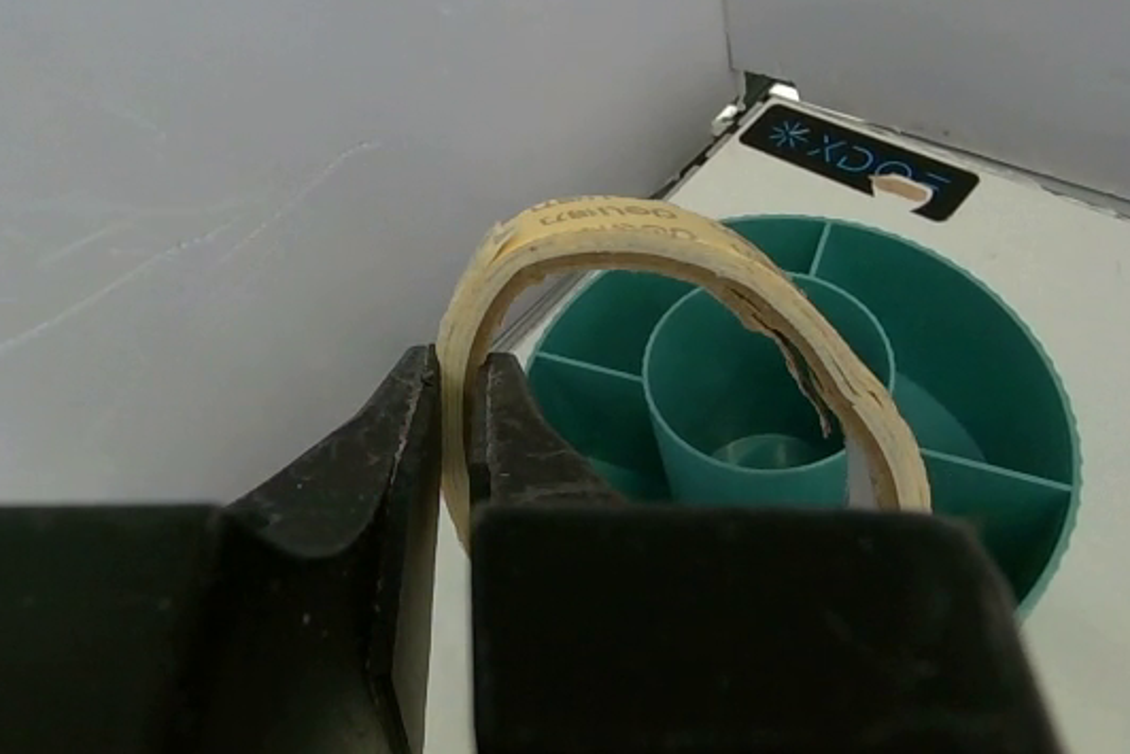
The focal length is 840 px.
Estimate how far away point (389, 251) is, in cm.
37.0
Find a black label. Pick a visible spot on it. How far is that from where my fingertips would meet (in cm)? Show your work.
Where the fingertips would meet: pixel (463, 371), depth ≈ 14.9 cm
Black label: pixel (823, 147), depth ≈ 41.4 cm
Ahead = object depth - fingertip depth = 41.4 - 14.9 = 26.5 cm
Right of the fingertips ≈ 17.0 cm
Down from the fingertips ≈ -8.2 cm
Total distance = √(ahead² + right² + down²) = √(26.5² + 17.0² + (-8.2)²) = 32.5 cm
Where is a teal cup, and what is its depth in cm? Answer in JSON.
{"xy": [733, 423], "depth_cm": 27.7}
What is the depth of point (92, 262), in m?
0.282
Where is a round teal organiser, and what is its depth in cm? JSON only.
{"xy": [682, 402], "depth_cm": 24.9}
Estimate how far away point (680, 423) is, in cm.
25.2
